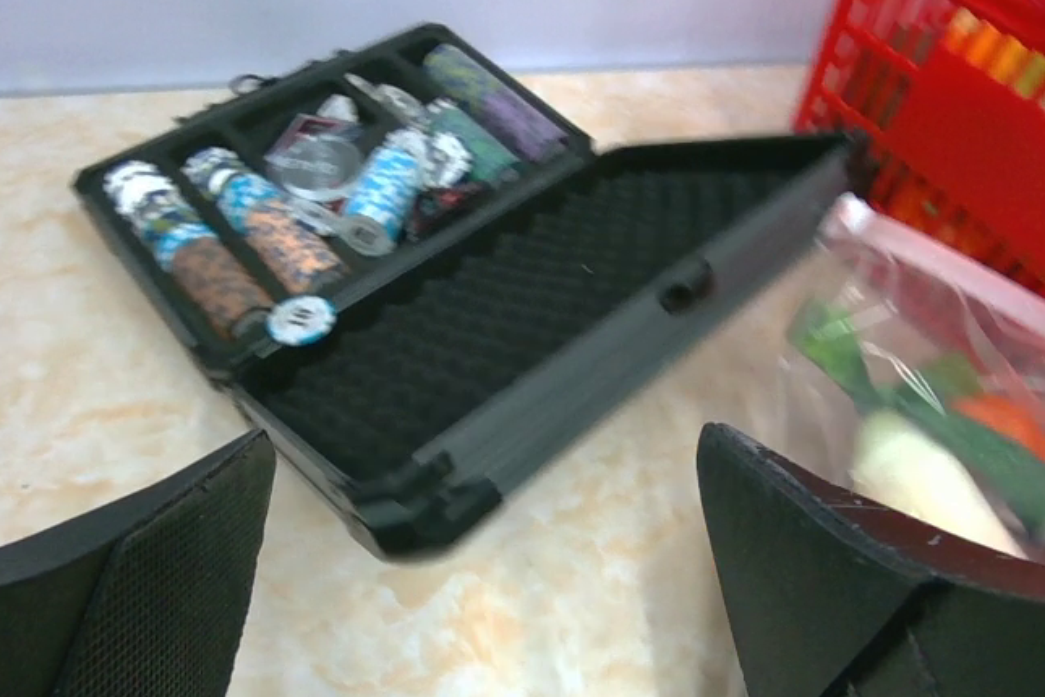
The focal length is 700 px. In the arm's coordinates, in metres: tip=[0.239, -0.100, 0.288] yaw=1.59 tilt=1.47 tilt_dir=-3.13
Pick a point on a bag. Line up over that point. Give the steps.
Bag: pixel (958, 383)
Where the gripper would land: (458, 678)
Gap right in the picture ≈ 0.275 m
Gap up in the picture ≈ 0.136 m
Picture right, in the arm's axes = (cos(yaw), sin(yaw)) = (cos(1.59), sin(1.59)) = (-0.019, 1.000)
Picture up, in the arm's axes = (-sin(yaw), cos(yaw)) = (-1.000, -0.019)
Move = gap right × picture right + gap up × picture up = 0.275 × (-0.019, 1.000) + 0.136 × (-1.000, -0.019) = (-0.141, 0.272) m
Target = tip + move = (0.239, -0.100) + (-0.141, 0.272) = (0.098, 0.172) m
Distance to move = √((-0.141)² + 0.272²) = 0.306 m
Already lined up (within 0.02 m)? 0.306 ≥ 0.02, so no
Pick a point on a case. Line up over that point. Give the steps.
Case: pixel (439, 334)
Where the gripper would land: (458, 678)
Gap right in the picture ≈ -0.016 m
Gap up in the picture ≈ 0.165 m
Picture right, in the arm's axes = (cos(yaw), sin(yaw)) = (cos(1.59), sin(1.59)) = (-0.019, 1.000)
Picture up, in the arm's axes = (-sin(yaw), cos(yaw)) = (-1.000, -0.019)
Move = gap right × picture right + gap up × picture up = -0.016 × (-0.019, 1.000) + 0.165 × (-1.000, -0.019) = (-0.165, -0.019) m
Target = tip + move = (0.239, -0.100) + (-0.165, -0.019) = (0.074, -0.119) m
Distance to move = √((-0.165)² + (-0.019)²) = 0.166 m
Already lined up (within 0.02 m)? 0.166 ≥ 0.02, so no
